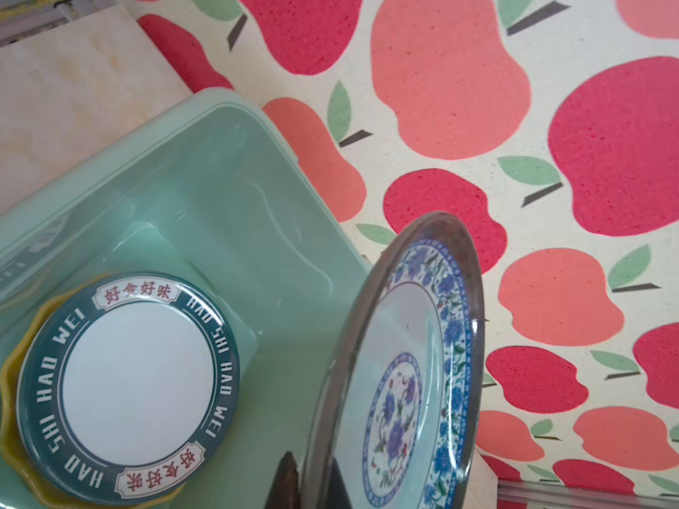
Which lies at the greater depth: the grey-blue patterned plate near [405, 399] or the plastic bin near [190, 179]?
plastic bin

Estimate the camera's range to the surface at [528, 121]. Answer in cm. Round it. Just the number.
40

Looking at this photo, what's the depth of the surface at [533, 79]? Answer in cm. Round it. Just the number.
37

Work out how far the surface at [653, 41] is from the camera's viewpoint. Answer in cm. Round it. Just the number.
33

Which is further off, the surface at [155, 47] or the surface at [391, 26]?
surface at [155, 47]

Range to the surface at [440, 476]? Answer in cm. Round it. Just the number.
18

